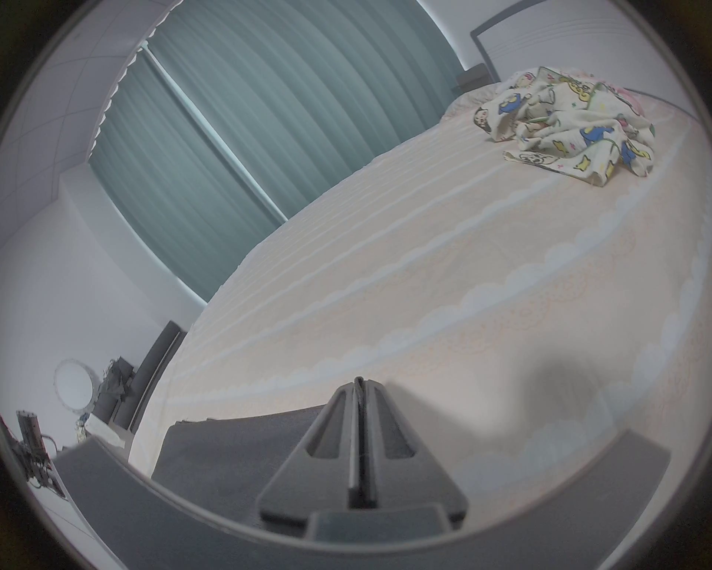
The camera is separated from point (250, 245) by 161.8 cm.
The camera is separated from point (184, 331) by 163.1 cm.
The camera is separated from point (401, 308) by 13.2 cm.
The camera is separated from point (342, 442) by 5.0 cm.
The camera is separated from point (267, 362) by 18.2 cm.
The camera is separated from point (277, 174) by 126.8 cm.
